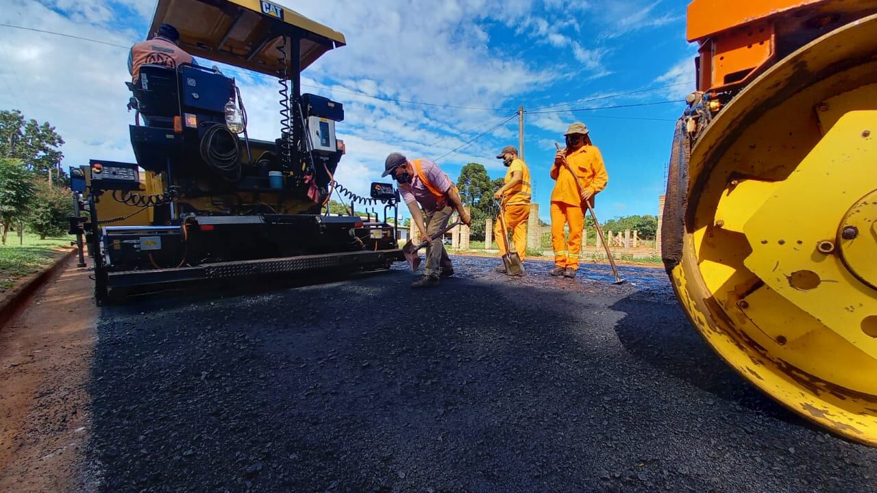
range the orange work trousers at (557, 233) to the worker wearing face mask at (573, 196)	1.6 feet
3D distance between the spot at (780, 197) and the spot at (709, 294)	1.7 feet
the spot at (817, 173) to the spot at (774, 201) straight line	0.6 feet
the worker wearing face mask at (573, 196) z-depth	15.9 feet
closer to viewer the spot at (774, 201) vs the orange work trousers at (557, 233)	the spot at (774, 201)
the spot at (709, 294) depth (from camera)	6.6 feet
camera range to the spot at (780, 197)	6.1 feet
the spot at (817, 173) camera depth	6.0 feet
